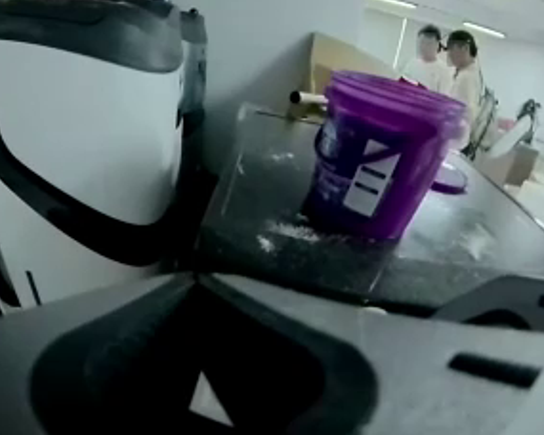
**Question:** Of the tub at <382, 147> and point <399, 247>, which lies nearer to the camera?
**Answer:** the tub at <382, 147>

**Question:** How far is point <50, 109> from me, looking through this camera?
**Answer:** about 29.9 centimetres

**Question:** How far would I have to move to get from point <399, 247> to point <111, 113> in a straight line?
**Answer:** about 41.2 centimetres

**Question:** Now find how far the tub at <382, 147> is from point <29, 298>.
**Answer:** about 66.1 centimetres

